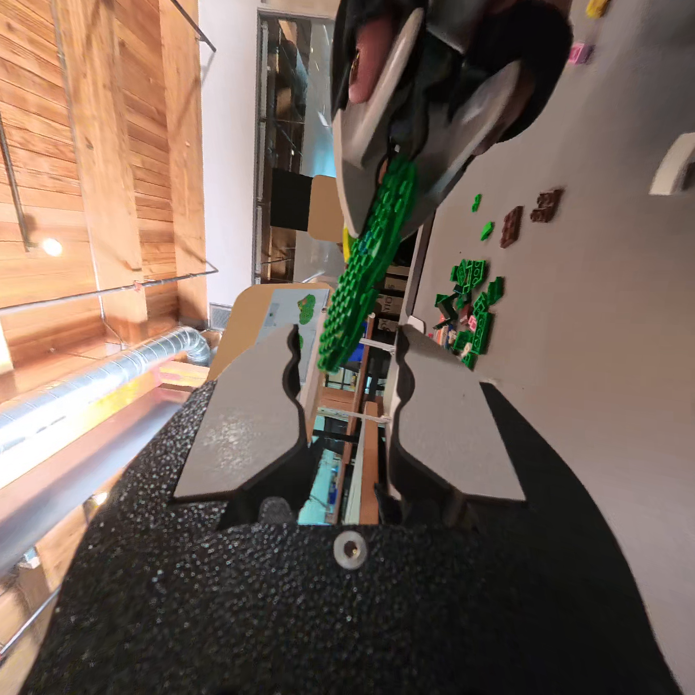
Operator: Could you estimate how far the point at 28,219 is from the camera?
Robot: 2.24 m
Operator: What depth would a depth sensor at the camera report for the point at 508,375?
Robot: 0.18 m
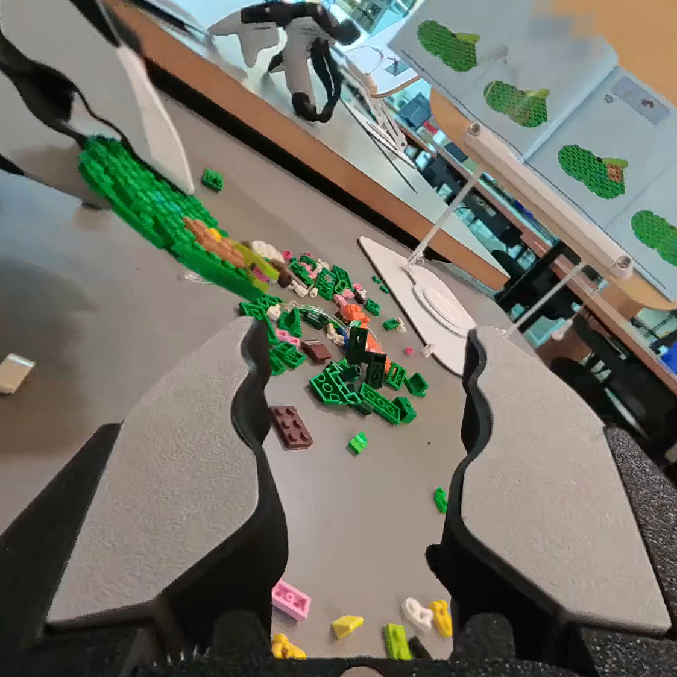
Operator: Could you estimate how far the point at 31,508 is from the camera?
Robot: 0.07 m
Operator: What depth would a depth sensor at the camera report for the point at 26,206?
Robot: 0.25 m
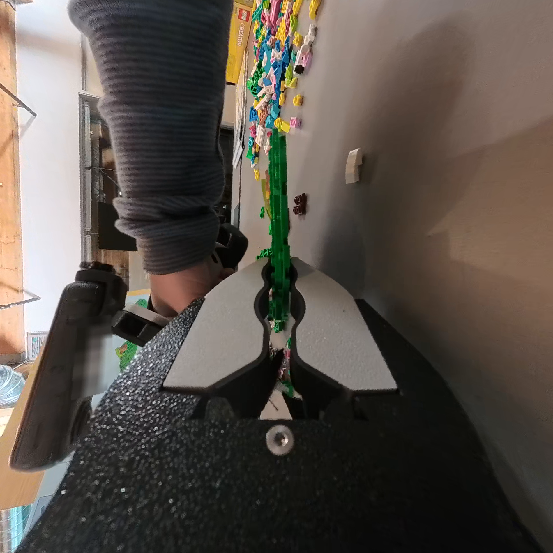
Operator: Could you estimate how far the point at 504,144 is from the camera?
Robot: 0.07 m
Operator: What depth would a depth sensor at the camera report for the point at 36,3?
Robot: 2.98 m
